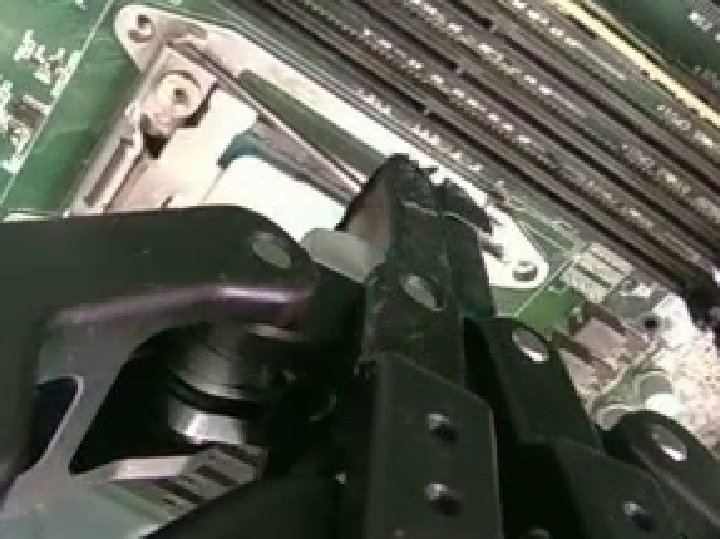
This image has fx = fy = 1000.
So which is further, pixel (435, 399) or pixel (41, 204)?
Answer:
That would be pixel (41, 204).
Ranking pixel (640, 404) and pixel (11, 94) by distance from the camera, which comes out farther?
Answer:
It's pixel (640, 404).
Depth estimate for pixel (21, 234), please.
Answer:
The camera is 0.091 m from pixel (21, 234).
Find the distance between pixel (410, 261) and the camera.
Answer:
0.126 m, roughly.
